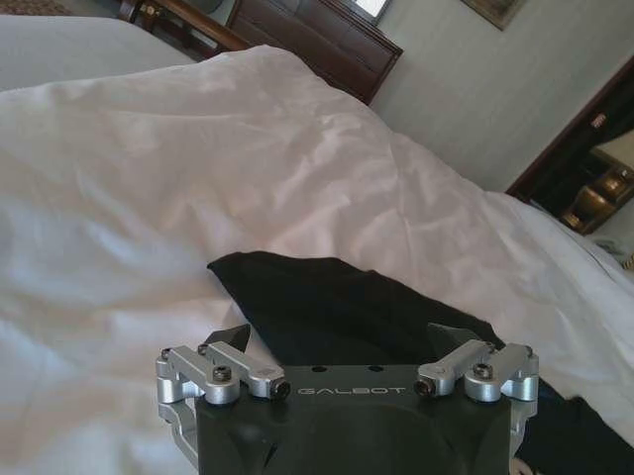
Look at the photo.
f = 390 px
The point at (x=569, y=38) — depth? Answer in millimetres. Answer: about 3001 millimetres
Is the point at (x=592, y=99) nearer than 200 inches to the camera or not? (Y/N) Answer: Y
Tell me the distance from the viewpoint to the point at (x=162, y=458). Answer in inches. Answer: about 7.9 inches
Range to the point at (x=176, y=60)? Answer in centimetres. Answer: about 125.3 centimetres
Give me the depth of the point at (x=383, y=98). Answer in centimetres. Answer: about 331.9 centimetres
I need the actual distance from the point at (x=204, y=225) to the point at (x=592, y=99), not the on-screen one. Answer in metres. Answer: about 3.765 metres
